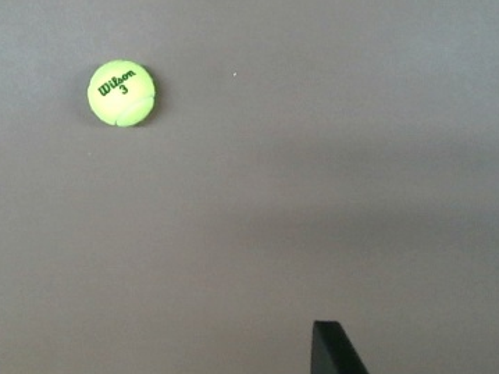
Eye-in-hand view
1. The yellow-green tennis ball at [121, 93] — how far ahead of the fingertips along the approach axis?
About 0.38 m.
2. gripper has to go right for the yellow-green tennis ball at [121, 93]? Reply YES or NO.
NO.
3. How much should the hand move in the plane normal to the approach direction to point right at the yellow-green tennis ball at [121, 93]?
0.06 m left and 0.08 m up.
